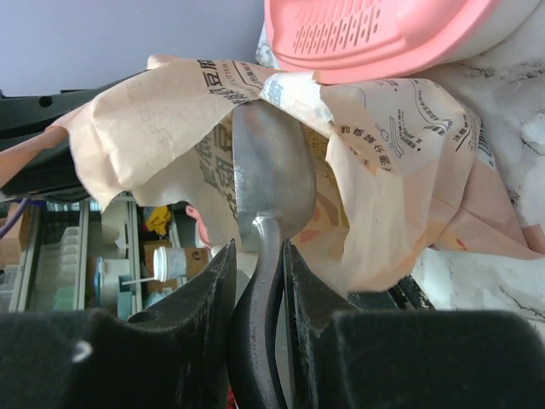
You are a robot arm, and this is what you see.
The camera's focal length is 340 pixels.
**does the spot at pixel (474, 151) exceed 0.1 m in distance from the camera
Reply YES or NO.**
YES

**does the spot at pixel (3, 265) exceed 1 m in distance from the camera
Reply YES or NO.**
YES

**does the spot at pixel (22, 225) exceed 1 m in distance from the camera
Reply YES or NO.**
YES

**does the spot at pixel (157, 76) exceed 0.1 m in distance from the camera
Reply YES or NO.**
YES

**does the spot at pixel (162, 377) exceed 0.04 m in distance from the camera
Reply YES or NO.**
YES

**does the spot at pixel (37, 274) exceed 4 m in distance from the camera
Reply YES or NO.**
NO

